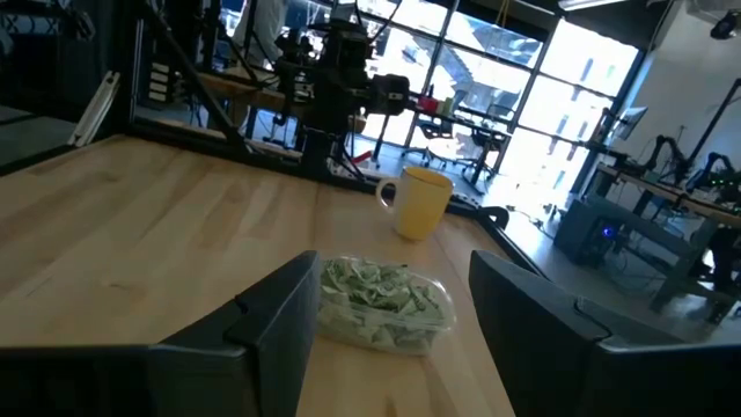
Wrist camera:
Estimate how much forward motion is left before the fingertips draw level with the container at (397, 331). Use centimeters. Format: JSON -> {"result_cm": 18.4}
